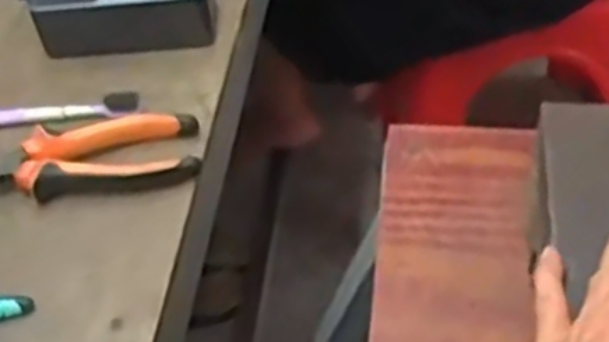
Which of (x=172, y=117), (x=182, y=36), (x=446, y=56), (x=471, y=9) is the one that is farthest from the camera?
(x=446, y=56)

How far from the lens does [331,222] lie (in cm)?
129.8

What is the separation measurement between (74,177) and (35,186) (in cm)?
2.5

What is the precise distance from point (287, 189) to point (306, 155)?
0.197 ft

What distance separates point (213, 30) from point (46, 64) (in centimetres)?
12.7

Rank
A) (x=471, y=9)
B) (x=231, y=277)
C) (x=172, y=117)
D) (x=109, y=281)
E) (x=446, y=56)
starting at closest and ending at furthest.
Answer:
(x=109, y=281)
(x=172, y=117)
(x=471, y=9)
(x=446, y=56)
(x=231, y=277)

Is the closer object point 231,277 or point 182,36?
point 182,36

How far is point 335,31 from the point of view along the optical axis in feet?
3.593

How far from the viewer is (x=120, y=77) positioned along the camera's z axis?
2.013 ft

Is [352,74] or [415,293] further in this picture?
[352,74]

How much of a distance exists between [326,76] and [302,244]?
0.272 meters

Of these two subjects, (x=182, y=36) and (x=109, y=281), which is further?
(x=182, y=36)

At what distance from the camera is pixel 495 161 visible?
587mm

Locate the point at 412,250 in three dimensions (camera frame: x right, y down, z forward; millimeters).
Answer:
(69, 51, 553)

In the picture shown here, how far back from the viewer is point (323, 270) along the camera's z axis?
4.216ft

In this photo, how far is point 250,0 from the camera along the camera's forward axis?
674mm

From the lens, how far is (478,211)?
568mm

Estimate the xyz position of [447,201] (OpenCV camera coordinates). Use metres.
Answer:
(0.095, 0.020, 0.575)

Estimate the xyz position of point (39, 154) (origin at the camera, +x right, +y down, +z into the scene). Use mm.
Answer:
(-170, -11, 541)

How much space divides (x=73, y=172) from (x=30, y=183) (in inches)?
1.14

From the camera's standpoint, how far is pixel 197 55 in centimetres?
62.3

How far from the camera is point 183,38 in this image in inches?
24.68

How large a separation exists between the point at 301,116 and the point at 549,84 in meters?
0.500
